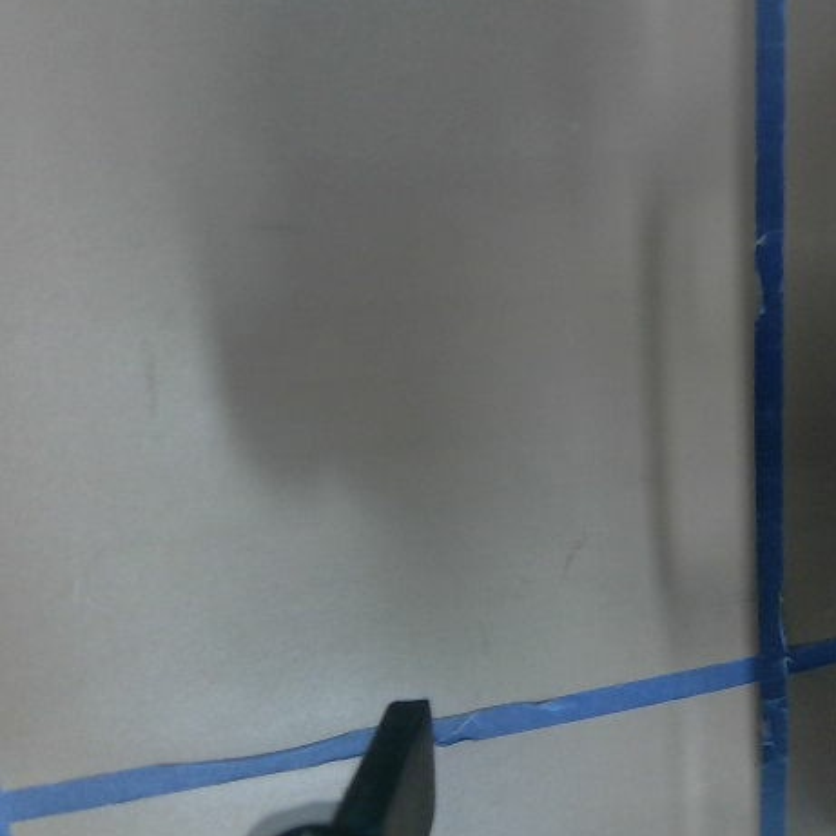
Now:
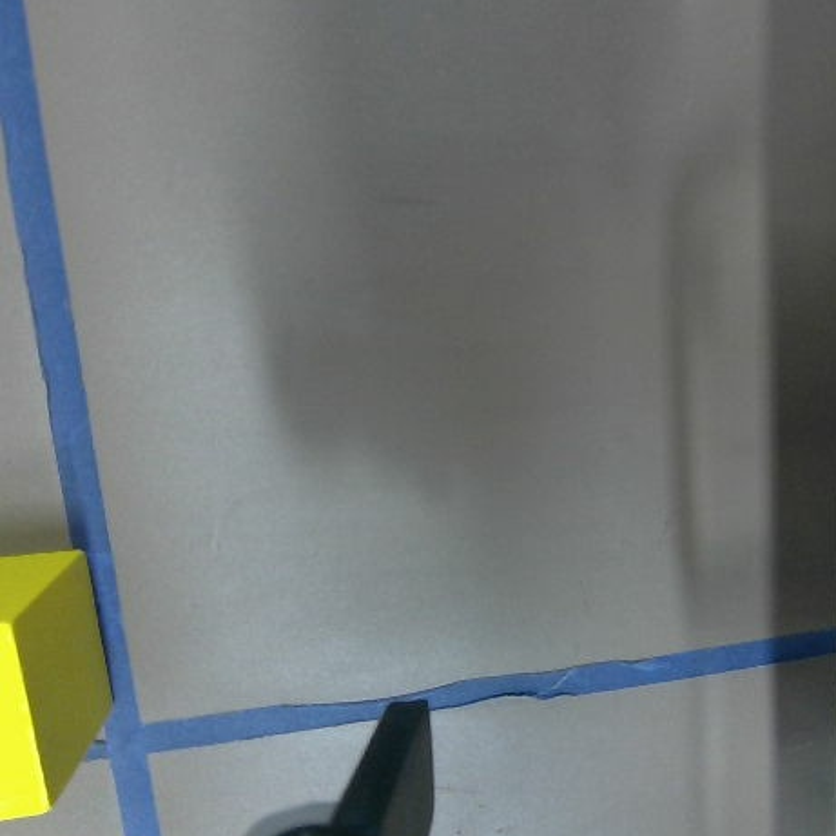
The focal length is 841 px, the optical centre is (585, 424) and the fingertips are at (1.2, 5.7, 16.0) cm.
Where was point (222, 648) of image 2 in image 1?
[89, 706]
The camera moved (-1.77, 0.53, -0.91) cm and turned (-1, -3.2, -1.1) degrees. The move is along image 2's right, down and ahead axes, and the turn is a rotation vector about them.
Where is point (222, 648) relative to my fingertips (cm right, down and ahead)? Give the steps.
Same point in image 1: (89, 706)
Lens distortion: small
Corrected for the turn = (89, 706) rotated by (1, 3.2, 1.1) degrees = (148, 673)
Shift in x = 148 - 222 = -74 px
Pixels from centre = 148 - 585 = -437 px
Depth = (focal length * move right - pixels from centre * move ahead) / shift = (841 * (-1.77) - (-437) * (-0.91)) / (-74) = (-1488.57 - 397.67) / (-74) = -1886.24 / (-74) = 25.5 cm
Right of the camera = (x - centre x) * depth / focal length = (222 - 585) * 25.5 / 841 = -11.0 cm
Down from the camera = (y - centre y) * depth / focal length = (648 - 424) * 25.5 / 841 = 6.8 cm
From the fingertips = (right, down, depth) - fingertips = (-11.0, 6.8, 25.5) - (1.2, 5.7, 16.0) = (-12.2, 1.1, 9.5) cm
Is that point where the fingertips would close? no
